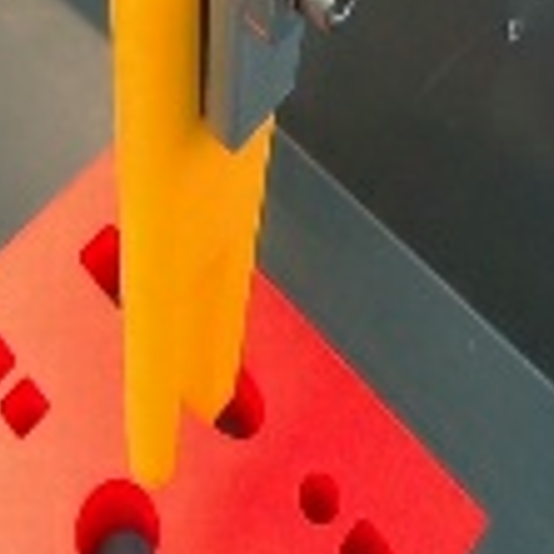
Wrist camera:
Depth comparison of the spot at pixel 386,476 and the spot at pixel 361,117: the farther is the spot at pixel 361,117.
From the viewpoint, the spot at pixel 546,12 is farther than the spot at pixel 252,47 by approximately 24.1 centimetres.
Comparing the spot at pixel 316,222 and the spot at pixel 172,152, the more distant object is the spot at pixel 316,222.
The estimated depth of the spot at pixel 401,501 from the camera is 35.4 centimetres.
Measured in 3D, the distance from the spot at pixel 361,117 to the spot at pixel 546,12 is 11.3 centimetres.
